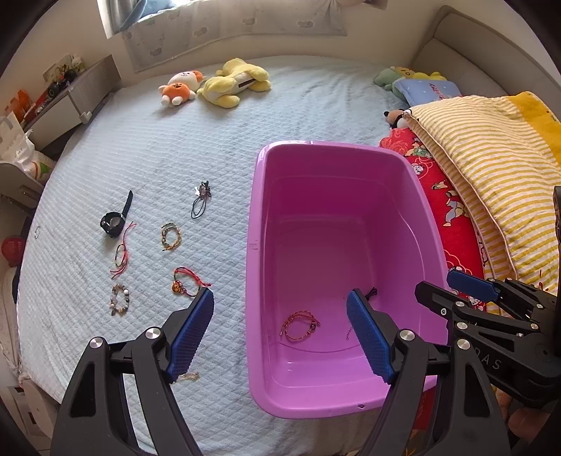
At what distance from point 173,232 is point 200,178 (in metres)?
0.151

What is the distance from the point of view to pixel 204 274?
39.7 centimetres

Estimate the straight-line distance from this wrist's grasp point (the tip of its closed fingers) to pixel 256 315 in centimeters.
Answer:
8.6

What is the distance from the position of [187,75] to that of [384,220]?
846 mm

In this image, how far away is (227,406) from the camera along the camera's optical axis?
0.952 ft

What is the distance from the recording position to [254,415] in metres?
0.287

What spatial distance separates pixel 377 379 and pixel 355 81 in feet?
3.405

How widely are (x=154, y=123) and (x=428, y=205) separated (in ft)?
2.719

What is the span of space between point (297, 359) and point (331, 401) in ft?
0.573

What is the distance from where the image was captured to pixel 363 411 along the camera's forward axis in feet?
0.517

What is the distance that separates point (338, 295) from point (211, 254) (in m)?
0.261

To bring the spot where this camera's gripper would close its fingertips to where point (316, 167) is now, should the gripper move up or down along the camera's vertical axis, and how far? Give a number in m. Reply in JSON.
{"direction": "up", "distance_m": 0.144}

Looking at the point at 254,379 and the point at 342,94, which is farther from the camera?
the point at 342,94

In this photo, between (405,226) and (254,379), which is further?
(405,226)

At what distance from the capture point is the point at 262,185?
0.267 m

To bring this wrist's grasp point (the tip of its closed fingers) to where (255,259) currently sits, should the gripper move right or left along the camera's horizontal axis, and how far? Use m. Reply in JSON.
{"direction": "left", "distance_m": 0.027}

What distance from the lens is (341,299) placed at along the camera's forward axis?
1.262ft

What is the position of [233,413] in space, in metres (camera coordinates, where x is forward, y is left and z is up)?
(0.285, 0.086, -0.327)

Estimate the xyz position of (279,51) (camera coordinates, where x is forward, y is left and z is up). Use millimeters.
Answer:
(813, 5, 949)

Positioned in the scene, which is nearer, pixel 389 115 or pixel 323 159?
pixel 323 159

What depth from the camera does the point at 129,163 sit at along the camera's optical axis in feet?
1.694

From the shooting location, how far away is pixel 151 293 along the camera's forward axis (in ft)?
1.218

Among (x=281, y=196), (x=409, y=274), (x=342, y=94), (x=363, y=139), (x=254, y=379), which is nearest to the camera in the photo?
(x=254, y=379)

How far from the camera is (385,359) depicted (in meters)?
0.069

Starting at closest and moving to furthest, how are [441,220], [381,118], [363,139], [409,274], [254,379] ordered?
[254,379]
[441,220]
[409,274]
[363,139]
[381,118]

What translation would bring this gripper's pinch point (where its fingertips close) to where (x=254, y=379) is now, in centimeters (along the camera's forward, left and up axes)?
(4.3, 2.6, -10.5)

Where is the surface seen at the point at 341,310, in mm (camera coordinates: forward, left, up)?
(377, -114, -142)
